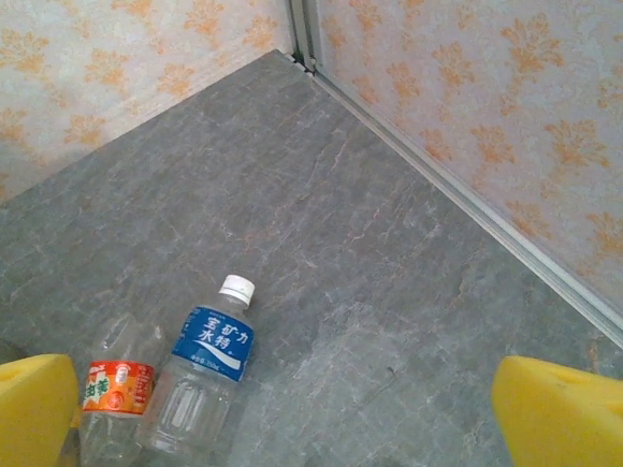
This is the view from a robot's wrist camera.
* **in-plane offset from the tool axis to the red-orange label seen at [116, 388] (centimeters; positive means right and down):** [-14.2, 21.3]
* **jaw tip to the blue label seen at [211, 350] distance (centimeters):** 28.0
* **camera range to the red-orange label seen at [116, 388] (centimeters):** 35.4
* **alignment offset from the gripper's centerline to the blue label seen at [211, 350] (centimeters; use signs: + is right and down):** [-6.2, 18.4]
